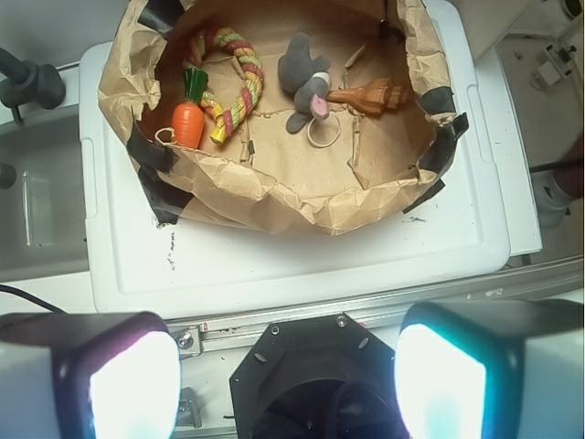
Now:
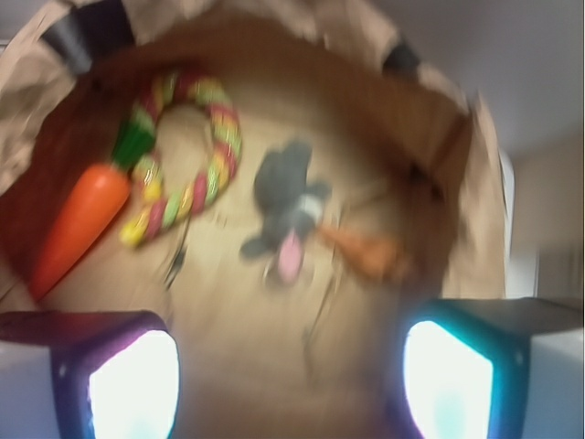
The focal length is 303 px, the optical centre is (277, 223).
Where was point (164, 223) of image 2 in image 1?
[234, 124]
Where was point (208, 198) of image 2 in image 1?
[254, 101]
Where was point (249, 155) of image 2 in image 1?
[267, 67]
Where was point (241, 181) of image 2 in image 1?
[270, 86]
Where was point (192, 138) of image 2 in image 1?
[227, 71]
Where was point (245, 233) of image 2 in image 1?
[285, 116]
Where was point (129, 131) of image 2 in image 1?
[191, 75]
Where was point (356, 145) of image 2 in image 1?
[335, 32]
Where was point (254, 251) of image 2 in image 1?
[296, 124]
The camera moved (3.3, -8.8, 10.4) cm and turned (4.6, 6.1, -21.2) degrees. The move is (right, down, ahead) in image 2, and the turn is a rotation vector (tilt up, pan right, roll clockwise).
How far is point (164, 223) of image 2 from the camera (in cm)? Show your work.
Match in image 1: (234, 124)
Lens distortion: small
Without the rotation = (234, 124) rotated by (-4.6, -6.1, 21.2) degrees = (237, 134)
Disparity in y = 134 - 223 = -89 px
Pixels from centre = 134 - 223 = -89 px
Depth = (focal length · move down - pixels from centre · move ahead) / disparity = (303 · (-8.8) - (-89) · 10.4) / (-89) = (-2666.4 - (-925.6)) / (-89) = -1740.8 / (-89) = 19.6 cm
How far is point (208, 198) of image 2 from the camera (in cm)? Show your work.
Match in image 1: (254, 101)
Lens distortion: small
Without the rotation = (254, 101) rotated by (-4.6, -6.1, 21.2) degrees = (264, 121)
Disparity in y = 121 - 198 = -77 px
Pixels from centre = 121 - 223 = -102 px
Depth = (focal length · move down - pixels from centre · move ahead) / disparity = (303 · (-8.8) - (-102) · 10.4) / (-77) = (-2666.4 - (-1060.8)) / (-77) = -1605.6 / (-77) = 20.9 cm
